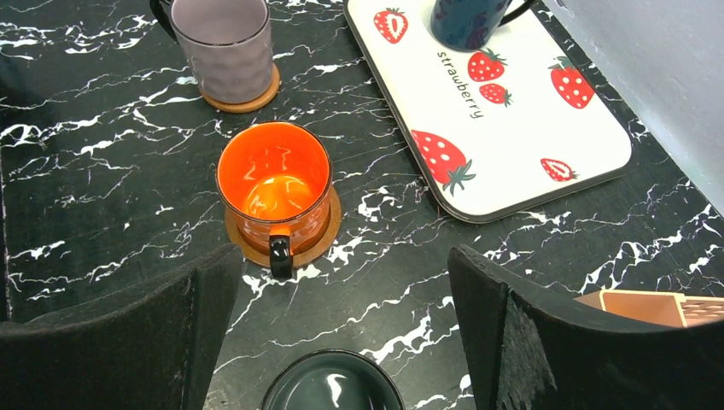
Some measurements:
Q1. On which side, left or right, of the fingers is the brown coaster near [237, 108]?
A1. left

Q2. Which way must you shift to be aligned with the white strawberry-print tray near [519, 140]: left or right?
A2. right

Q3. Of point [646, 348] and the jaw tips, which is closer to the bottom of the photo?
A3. point [646, 348]

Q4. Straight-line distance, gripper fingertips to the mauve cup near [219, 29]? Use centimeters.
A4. 29.8 centimeters

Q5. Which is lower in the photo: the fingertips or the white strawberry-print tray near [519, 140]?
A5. the fingertips

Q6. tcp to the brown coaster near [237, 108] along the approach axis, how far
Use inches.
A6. 10.2 inches

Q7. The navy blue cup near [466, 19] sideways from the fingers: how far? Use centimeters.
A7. right: 13.6 centimeters

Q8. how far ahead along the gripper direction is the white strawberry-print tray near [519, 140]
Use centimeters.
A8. 25.3 centimeters

